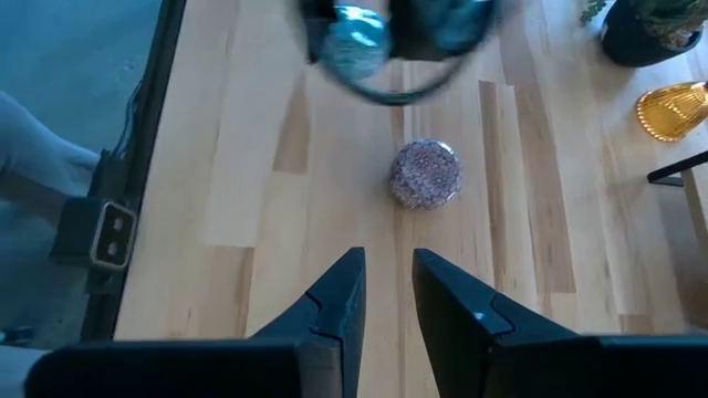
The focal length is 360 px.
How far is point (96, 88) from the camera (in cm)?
34.0
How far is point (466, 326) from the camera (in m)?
0.066
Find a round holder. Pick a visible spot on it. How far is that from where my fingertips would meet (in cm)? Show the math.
Where the fingertips would meet: pixel (396, 261), depth: about 10.9 cm
Round holder: pixel (426, 169), depth: about 31.4 cm
Ahead = object depth - fingertip depth = 31.4 - 10.9 = 20.5 cm
Right of the fingertips: about 4.6 cm
Down from the fingertips: about -4.5 cm
Straight-line distance = sqrt(ahead^2 + right^2 + down^2) = sqrt(20.5^2 + 4.6^2 + (-4.5)^2) = 21.5 cm
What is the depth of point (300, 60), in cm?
36.5
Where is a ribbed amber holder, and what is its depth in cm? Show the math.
Position in the image: (672, 106)
Edge pixels: (669, 86), (682, 137)
Size in the image = sqrt((682 - 669)^2 + (137 - 86)^2) = 53 px
Real size: about 6.2 cm
Distance from the camera = focal length * real size / size in the image = 360 * 6.2 / 53 = 42.1 cm
